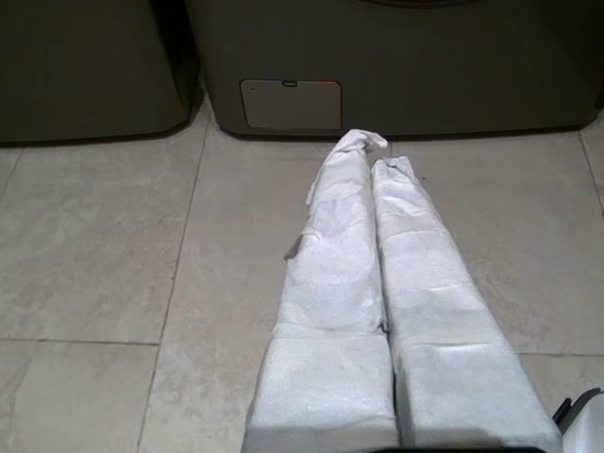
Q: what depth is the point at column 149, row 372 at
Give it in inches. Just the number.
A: 34.3
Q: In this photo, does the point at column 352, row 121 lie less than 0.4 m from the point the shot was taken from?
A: no
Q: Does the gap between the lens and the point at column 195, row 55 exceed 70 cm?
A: yes
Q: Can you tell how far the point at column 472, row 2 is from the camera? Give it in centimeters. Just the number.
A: 81.3
